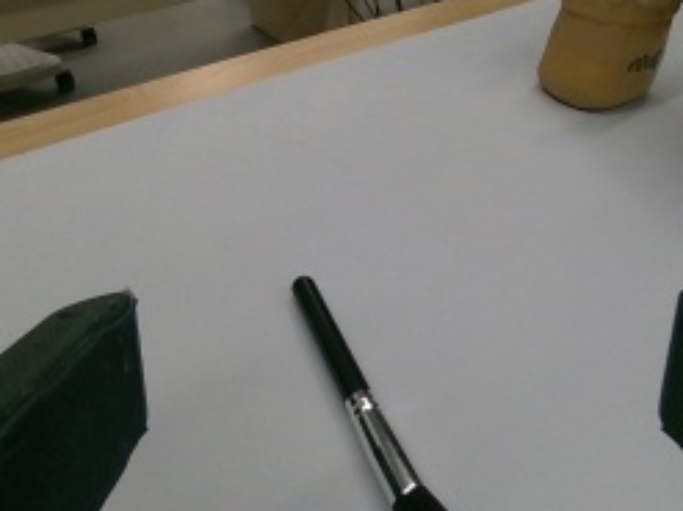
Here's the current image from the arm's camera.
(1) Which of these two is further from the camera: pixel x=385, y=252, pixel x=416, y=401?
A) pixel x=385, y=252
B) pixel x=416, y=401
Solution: A) pixel x=385, y=252
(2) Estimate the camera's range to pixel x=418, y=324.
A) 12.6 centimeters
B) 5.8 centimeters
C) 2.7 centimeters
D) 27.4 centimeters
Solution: D) 27.4 centimeters
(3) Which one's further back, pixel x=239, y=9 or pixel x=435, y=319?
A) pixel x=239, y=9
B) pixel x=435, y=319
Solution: A) pixel x=239, y=9
